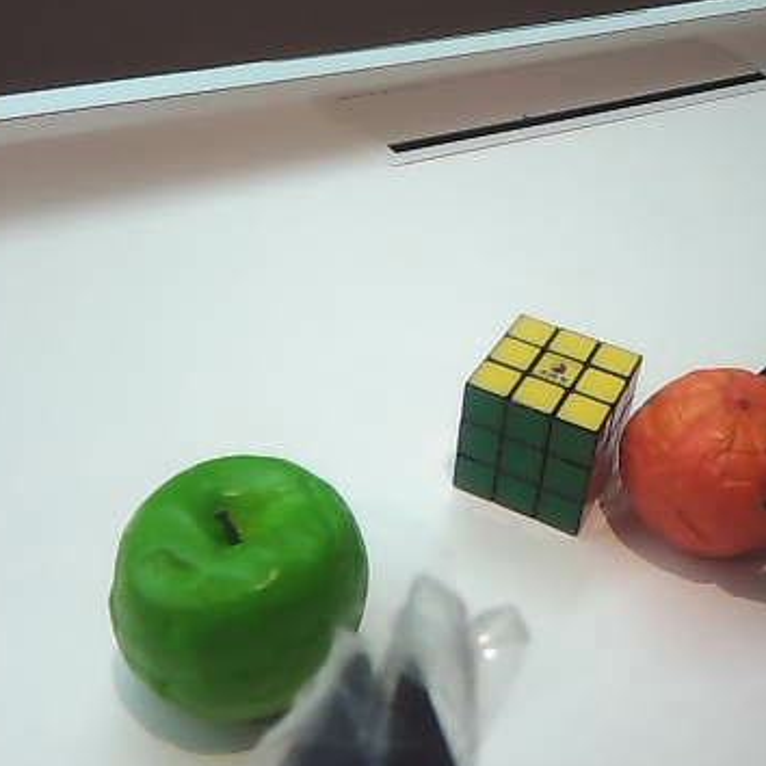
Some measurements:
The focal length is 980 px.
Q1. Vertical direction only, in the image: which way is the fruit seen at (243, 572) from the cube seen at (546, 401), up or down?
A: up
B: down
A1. B

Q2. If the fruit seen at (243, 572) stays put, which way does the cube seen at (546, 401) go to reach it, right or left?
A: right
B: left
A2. B

